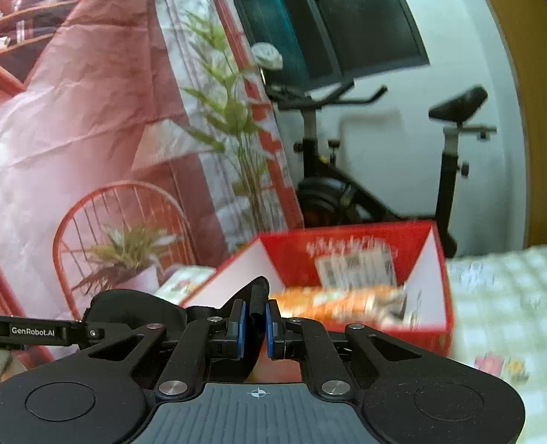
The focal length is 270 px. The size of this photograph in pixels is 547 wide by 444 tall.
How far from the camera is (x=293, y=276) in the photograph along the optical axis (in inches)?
19.63

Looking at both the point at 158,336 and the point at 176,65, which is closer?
the point at 158,336

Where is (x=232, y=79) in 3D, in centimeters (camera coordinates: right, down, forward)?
(-14.3, -52.9, 92.0)

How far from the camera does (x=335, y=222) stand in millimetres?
1192

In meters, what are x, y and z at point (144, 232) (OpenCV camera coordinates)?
(-0.354, 0.025, 0.700)

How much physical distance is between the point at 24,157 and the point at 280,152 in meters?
0.907

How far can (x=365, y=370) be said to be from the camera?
6.6 centimetres

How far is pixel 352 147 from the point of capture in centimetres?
132.7

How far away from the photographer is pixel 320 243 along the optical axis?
0.454 metres

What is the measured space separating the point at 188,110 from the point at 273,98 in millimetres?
412

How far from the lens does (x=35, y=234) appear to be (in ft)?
1.546

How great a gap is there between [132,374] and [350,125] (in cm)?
141.2

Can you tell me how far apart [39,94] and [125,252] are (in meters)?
0.502

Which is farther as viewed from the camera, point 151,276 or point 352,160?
point 352,160

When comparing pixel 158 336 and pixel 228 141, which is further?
pixel 228 141

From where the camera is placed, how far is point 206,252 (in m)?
0.858

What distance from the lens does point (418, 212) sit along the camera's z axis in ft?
3.969

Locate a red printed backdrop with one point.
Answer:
(64, 132)
